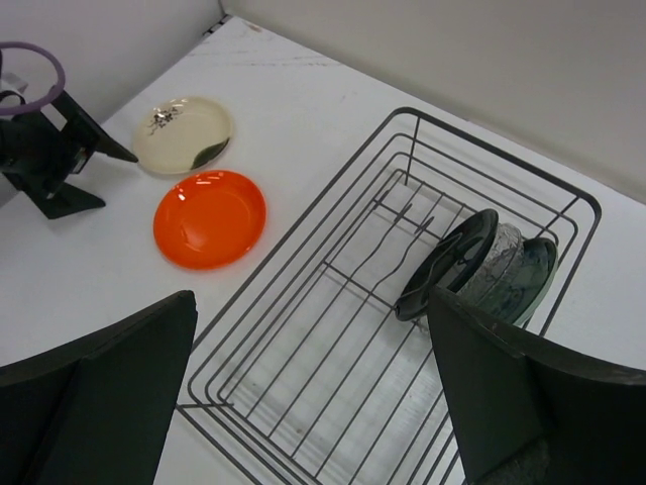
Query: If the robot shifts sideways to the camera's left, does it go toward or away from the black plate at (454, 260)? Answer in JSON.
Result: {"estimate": "away from"}
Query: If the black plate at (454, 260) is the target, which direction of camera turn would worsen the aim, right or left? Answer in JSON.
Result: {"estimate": "left"}
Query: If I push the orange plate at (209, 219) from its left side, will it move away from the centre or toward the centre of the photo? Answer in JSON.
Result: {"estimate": "toward the centre"}
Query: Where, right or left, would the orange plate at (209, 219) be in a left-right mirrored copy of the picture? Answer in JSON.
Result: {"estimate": "right"}
